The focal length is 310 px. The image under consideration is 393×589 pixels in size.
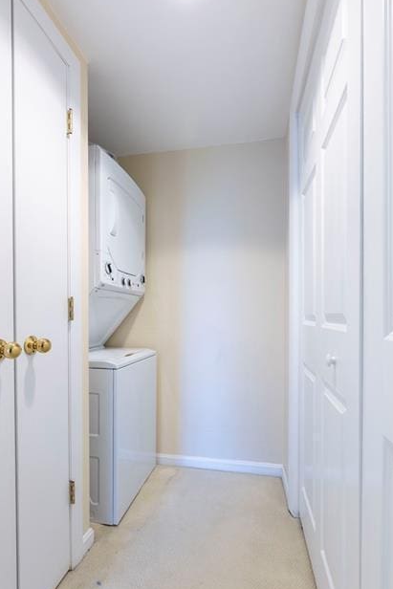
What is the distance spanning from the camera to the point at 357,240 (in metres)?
0.76

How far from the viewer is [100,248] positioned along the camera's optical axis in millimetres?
1666

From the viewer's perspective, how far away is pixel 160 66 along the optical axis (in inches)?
61.2

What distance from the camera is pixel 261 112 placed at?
1937mm

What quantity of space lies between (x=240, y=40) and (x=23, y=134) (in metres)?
1.03

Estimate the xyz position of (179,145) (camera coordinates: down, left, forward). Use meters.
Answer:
(-1.09, 0.13, 2.32)

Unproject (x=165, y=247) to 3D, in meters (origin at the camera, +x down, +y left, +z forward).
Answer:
(-0.36, 0.24, 2.37)

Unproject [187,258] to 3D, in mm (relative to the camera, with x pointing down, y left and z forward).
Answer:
(-264, 68, 2332)

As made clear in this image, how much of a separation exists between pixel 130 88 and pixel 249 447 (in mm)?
2381

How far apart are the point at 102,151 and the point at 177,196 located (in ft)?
2.52

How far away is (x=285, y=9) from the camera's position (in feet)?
4.18

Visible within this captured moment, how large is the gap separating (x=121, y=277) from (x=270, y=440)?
5.00ft

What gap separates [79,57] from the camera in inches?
57.7

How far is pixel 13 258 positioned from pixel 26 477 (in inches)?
29.9

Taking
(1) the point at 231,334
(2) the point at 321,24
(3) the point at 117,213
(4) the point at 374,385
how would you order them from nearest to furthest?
(4) the point at 374,385, (2) the point at 321,24, (3) the point at 117,213, (1) the point at 231,334

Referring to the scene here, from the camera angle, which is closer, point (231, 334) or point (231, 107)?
point (231, 107)

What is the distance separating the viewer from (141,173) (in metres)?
2.43

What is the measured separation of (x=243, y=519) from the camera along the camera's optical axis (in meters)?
1.63

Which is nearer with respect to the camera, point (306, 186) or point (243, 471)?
point (306, 186)

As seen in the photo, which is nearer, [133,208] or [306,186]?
[306,186]

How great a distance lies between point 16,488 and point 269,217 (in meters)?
2.06

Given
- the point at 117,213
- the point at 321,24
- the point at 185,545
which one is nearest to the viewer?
the point at 321,24

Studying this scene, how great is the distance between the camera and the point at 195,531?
1.53 meters
